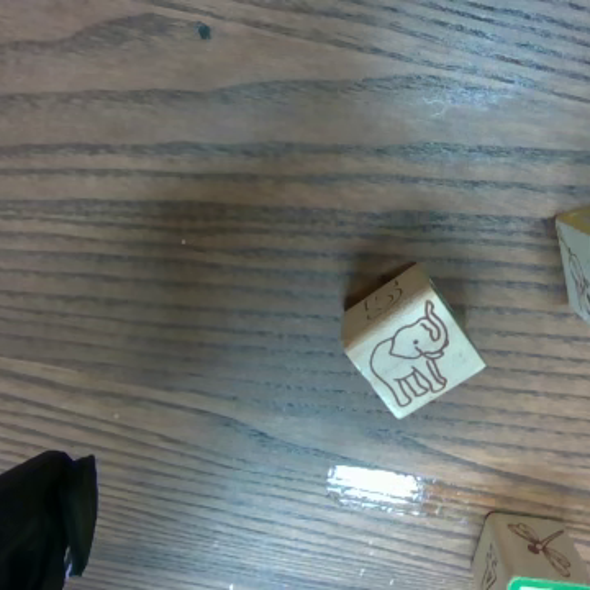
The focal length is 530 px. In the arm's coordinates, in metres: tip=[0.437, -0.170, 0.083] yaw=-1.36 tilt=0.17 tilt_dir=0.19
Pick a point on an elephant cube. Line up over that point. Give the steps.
Elephant cube: at (412, 341)
Spot straight below the gripper: (335, 341)
Offset right in the image ≈ 0.022 m
Offset up in the image ≈ 0.006 m
Image right, in the arm's axes = (cos(yaw), sin(yaw)) = (cos(-1.36), sin(-1.36)) = (0.209, -0.978)
Image up, in the arm's axes = (-sin(yaw), cos(yaw)) = (0.978, 0.209)
Move = offset right × image right + offset up × image up = 0.022 × (0.209, -0.978) + 0.006 × (0.978, 0.209) = (0.010, -0.020) m
New position = tip + move = (0.437, -0.170) + (0.010, -0.020) = (0.447, -0.190) m
Length of the move = √(0.010² + (-0.020)²) = 0.022 m
Already lined up (within 0.02 m)? 0.022 ≥ 0.02, so no
